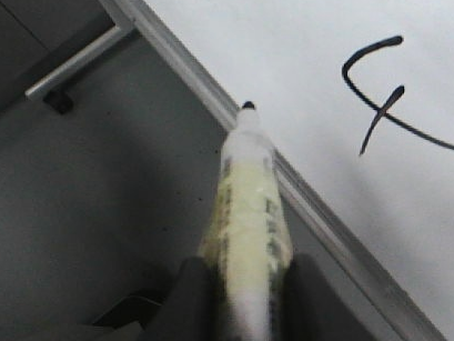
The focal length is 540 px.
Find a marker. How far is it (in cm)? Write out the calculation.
Pixel: (246, 247)
Edges: (209, 265), (288, 265)
Size in pixels = 288 - 209 = 79 px
Real size ~ 1.6 cm
Distance from the camera = focal length * real size / size in pixels = 540 * 1.6 / 79 = 10.9 cm
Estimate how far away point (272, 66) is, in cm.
30.7
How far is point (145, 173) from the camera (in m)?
1.315
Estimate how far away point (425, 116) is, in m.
0.245
